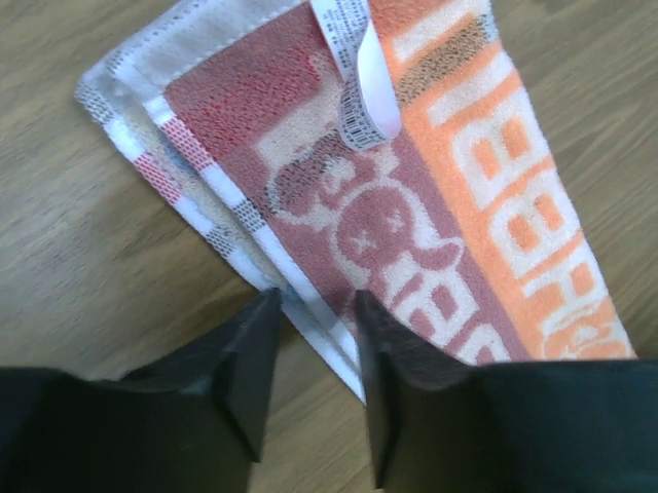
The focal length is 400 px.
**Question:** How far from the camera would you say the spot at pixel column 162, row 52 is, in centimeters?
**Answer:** approx. 11.4 centimeters

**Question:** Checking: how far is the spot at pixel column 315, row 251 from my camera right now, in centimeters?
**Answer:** approx. 15.2 centimeters

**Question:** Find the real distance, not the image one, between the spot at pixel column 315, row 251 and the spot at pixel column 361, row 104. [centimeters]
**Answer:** approx. 5.5 centimeters

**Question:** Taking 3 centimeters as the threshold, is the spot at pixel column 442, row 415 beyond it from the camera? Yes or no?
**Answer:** yes

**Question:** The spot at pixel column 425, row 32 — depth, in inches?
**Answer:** approx. 5.7 inches

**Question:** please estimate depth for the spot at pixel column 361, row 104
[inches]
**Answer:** approx. 5.1 inches

